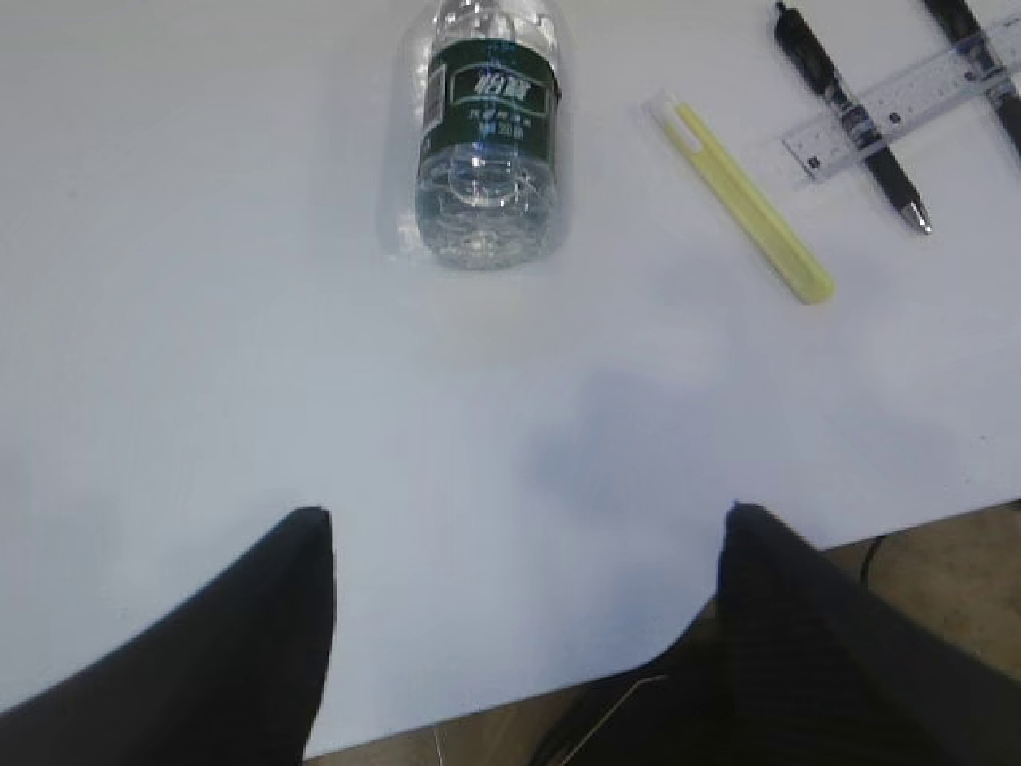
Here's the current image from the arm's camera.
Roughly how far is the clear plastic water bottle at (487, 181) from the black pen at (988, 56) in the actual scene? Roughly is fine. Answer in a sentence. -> A string stretched from the clear plastic water bottle at (487, 181) to the black pen at (988, 56) would measure 283mm.
